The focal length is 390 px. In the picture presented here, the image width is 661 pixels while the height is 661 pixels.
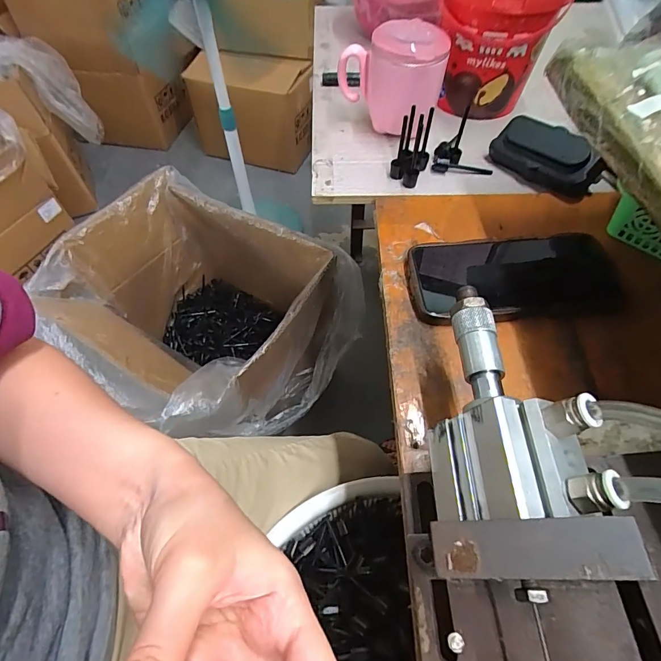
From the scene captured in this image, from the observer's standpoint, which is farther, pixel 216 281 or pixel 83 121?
pixel 83 121

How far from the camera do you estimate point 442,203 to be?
0.394 meters

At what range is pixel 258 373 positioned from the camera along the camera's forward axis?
66.1cm

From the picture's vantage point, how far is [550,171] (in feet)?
1.271

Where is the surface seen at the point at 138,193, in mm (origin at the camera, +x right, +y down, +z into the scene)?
(-400, -284, 819)

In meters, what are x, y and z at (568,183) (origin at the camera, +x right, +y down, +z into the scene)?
(0.231, -0.143, 0.383)

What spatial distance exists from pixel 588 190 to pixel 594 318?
0.161m

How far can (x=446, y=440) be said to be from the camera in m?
0.202

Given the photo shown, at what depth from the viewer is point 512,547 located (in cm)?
14.4

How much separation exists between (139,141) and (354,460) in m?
1.748

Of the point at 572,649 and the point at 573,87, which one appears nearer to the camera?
the point at 572,649

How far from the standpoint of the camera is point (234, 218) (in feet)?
2.574

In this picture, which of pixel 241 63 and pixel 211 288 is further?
pixel 241 63

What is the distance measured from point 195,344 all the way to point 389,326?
805 mm

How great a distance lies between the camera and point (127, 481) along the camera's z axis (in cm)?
20.0

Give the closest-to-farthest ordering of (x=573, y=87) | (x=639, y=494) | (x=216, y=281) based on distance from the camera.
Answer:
(x=639, y=494) → (x=573, y=87) → (x=216, y=281)

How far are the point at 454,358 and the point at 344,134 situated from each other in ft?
1.010

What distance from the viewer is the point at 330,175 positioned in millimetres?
419

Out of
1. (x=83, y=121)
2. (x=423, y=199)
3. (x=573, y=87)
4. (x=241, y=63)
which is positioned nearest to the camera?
(x=573, y=87)

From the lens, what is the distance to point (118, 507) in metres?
0.197

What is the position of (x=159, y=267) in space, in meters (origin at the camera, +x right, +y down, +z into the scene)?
(-0.410, -0.151, 0.947)

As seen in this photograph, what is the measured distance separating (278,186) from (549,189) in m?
1.209

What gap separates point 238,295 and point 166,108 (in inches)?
38.93
